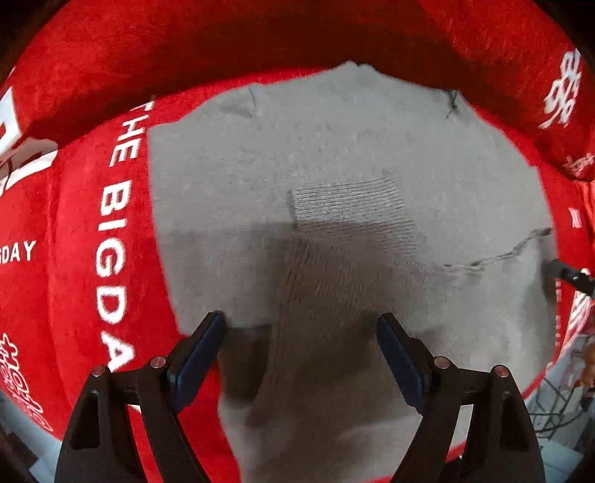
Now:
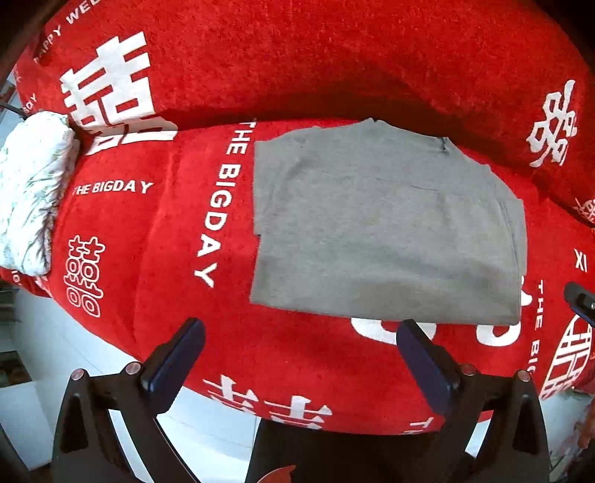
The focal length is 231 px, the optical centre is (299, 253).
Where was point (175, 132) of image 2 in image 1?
[55, 152]
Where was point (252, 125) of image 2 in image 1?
[148, 106]
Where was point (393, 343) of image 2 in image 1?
hidden
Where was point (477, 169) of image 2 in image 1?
[494, 134]
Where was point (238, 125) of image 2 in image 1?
[129, 113]
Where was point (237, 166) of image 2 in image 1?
[126, 185]
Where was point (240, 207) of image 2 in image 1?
[142, 268]
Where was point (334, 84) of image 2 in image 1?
[293, 1]
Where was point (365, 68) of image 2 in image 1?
out of view
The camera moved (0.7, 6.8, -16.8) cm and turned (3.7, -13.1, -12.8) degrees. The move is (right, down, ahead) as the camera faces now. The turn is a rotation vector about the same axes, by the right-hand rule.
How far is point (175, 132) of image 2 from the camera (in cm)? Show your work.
In image 1: (55, 152)
Lens distortion: too large to triangulate
Estimated depth ≈ 41.3 cm
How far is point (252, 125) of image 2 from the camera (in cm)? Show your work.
In image 1: (148, 106)
Lens distortion: too large to triangulate
Estimated depth ≈ 37.3 cm
